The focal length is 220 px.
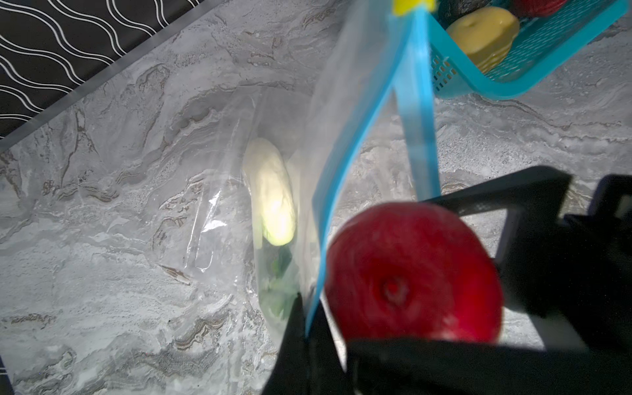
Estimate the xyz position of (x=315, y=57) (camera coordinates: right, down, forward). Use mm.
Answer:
(8, -167, 312)

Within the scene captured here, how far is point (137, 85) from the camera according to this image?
0.33 metres

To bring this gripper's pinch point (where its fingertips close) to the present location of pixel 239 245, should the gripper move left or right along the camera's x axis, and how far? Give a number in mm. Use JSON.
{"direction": "left", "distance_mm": 97}

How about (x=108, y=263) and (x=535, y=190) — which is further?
(x=108, y=263)

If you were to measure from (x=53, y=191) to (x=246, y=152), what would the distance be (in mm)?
301

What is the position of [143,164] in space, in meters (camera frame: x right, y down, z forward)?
(-0.243, -0.028, 0.323)

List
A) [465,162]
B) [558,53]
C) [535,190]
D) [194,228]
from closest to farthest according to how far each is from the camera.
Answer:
[535,190] < [558,53] < [465,162] < [194,228]

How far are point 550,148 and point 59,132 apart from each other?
693 mm

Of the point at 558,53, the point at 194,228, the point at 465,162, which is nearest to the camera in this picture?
the point at 558,53

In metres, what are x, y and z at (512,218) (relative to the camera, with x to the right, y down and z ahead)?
(0.092, 0.015, 0.101)

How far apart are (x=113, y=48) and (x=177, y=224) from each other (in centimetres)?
27.9

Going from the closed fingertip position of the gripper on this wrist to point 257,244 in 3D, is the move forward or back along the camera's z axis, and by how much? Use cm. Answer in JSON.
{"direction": "forward", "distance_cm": 20.6}

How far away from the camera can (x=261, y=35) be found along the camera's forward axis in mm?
320

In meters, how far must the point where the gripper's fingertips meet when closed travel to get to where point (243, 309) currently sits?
0.25

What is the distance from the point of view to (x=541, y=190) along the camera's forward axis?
0.302 ft

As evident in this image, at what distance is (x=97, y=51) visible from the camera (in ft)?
1.10

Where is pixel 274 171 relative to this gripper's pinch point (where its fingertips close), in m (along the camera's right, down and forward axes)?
(-0.045, -0.067, 0.185)

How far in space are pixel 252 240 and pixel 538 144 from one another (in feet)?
1.29

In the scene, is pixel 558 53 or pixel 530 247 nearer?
pixel 530 247

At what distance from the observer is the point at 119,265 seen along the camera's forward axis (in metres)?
0.32

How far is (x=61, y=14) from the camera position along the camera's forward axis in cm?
28.2

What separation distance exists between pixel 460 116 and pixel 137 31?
49.0 centimetres

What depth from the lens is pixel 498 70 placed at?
244mm

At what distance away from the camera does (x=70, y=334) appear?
0.32 m

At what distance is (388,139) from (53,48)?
0.48 meters

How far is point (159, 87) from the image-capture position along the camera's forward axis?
0.33m

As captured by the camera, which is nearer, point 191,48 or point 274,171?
point 274,171
